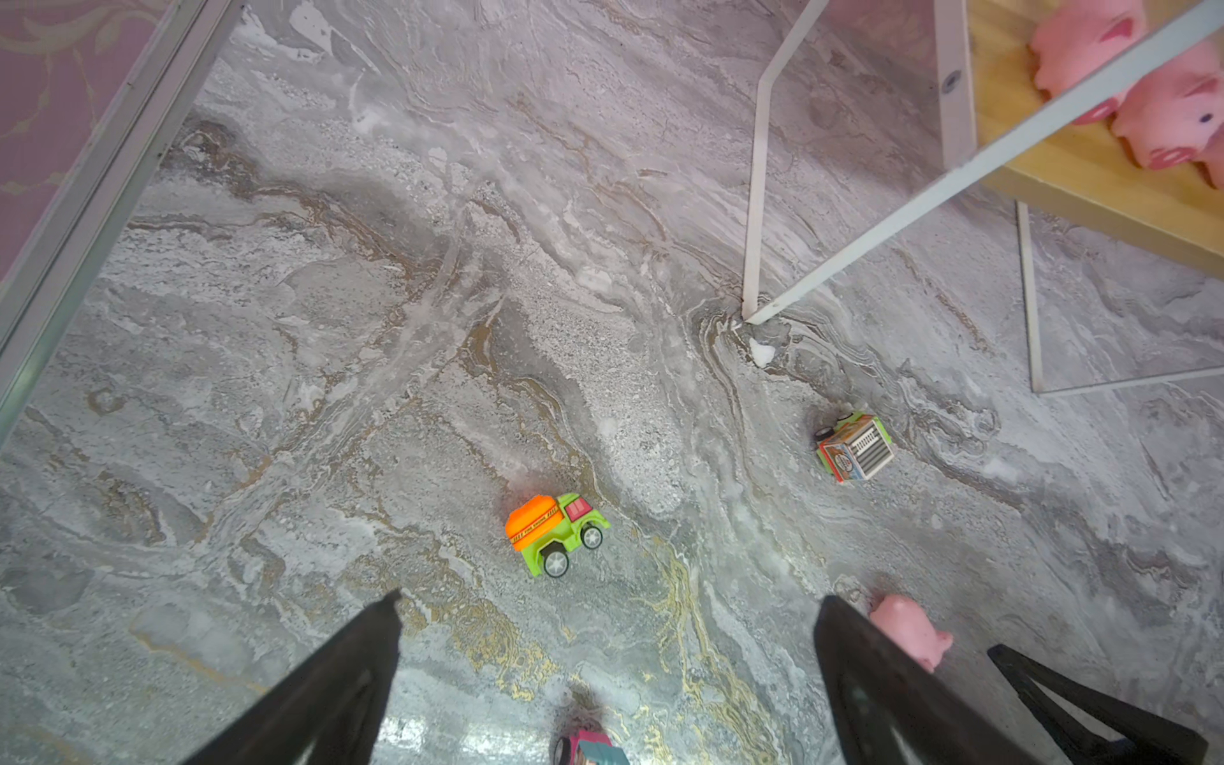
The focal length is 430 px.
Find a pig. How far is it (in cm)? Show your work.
Pixel: (899, 614)
Opposite edges: (882, 602), (942, 655)
Span in pixels = sqrt((942 - 882)^2 + (655 - 602)^2) = 80 px
Real span ≈ 5.1 cm
Depth = focal length * real span / span in pixels = 430 * 5.1 / 80 = 27.4 cm
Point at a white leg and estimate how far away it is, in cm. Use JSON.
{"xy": [1026, 131], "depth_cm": 14.3}
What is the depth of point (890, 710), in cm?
7.1
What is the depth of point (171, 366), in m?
0.22
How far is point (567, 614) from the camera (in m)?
0.24
